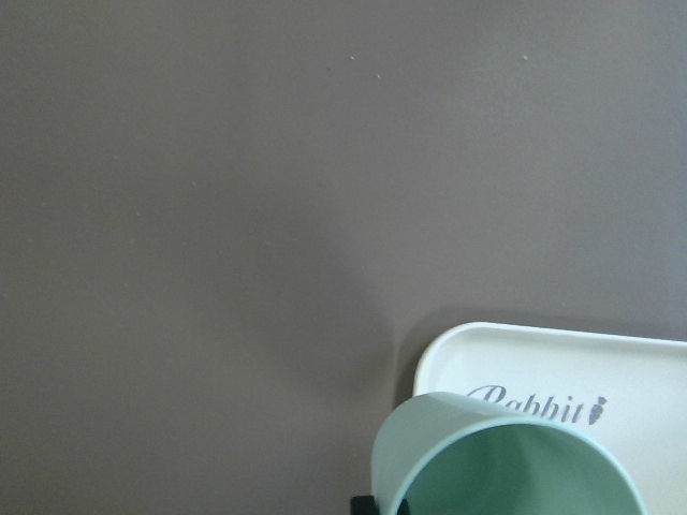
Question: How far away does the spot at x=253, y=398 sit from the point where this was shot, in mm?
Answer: 263 millimetres.

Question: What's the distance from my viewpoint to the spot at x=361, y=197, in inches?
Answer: 10.7 inches.

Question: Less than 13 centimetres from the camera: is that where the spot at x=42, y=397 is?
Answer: No.

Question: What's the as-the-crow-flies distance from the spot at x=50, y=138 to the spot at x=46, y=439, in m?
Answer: 0.152 metres.

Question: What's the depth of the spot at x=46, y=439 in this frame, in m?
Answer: 0.250 metres.

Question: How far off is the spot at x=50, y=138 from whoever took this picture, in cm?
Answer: 25.3 centimetres.

